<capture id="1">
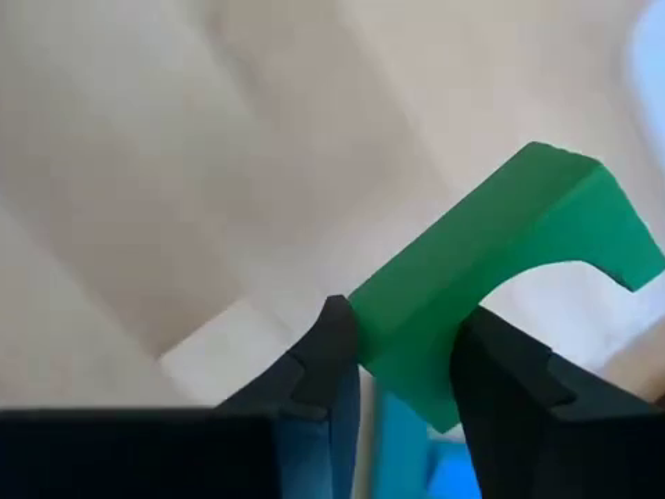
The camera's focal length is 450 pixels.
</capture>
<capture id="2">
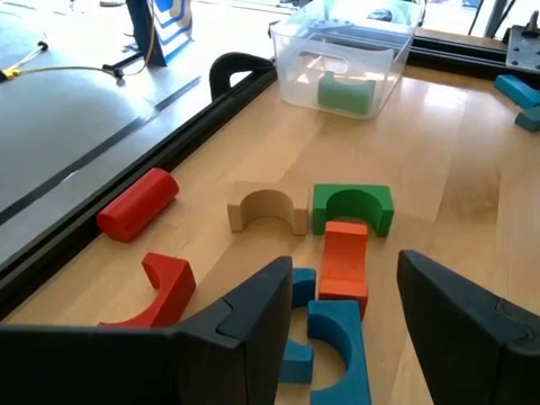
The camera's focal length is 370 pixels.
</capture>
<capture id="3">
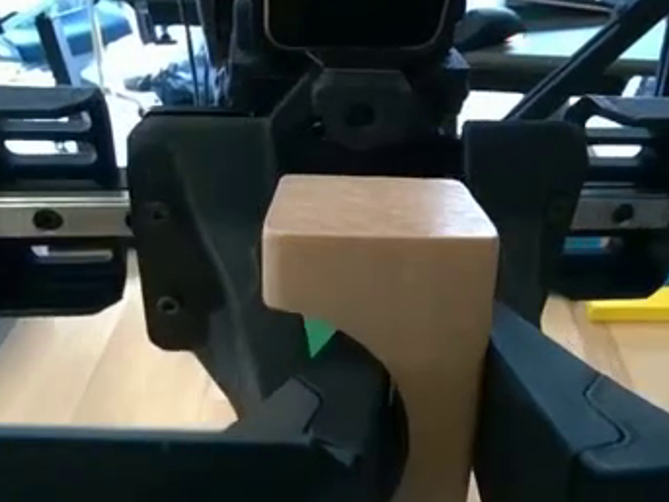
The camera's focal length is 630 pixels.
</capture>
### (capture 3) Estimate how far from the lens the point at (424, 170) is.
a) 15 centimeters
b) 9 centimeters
a) 15 centimeters

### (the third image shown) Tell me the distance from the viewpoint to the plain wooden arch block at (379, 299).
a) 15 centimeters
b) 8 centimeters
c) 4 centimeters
b) 8 centimeters

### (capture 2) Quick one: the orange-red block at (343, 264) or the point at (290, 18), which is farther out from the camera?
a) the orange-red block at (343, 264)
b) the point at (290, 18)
b) the point at (290, 18)

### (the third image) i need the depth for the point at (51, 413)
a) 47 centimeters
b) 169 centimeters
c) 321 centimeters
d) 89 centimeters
a) 47 centimeters

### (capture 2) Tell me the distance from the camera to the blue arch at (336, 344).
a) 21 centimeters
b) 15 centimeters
a) 21 centimeters

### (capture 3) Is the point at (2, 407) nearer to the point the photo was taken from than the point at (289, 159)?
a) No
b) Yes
a) No

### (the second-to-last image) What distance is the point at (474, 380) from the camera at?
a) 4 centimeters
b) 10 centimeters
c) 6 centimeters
c) 6 centimeters

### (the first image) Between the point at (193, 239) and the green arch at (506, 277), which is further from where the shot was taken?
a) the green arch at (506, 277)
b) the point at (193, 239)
b) the point at (193, 239)

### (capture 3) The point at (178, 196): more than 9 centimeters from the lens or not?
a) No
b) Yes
b) Yes

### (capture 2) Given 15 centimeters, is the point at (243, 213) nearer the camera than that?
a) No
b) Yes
a) No

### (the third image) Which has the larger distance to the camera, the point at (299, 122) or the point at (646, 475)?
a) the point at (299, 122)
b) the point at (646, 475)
a) the point at (299, 122)

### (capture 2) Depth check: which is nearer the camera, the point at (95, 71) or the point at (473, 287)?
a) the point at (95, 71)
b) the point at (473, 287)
b) the point at (473, 287)

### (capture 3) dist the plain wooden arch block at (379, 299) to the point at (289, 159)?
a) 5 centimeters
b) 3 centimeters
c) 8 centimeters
c) 8 centimeters

